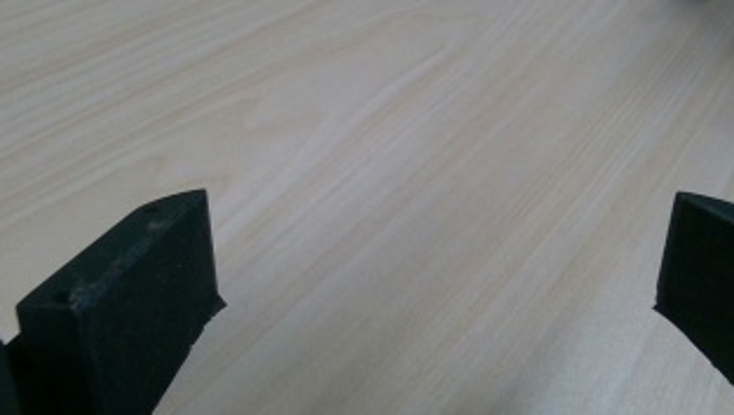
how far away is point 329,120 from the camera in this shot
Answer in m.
~0.187 metres.

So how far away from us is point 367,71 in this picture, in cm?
~20.6 centimetres.

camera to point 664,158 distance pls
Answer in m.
~0.191 metres.

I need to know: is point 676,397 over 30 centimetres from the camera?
No.

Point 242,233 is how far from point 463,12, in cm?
~15.3 centimetres.

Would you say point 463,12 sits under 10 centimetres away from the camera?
No.

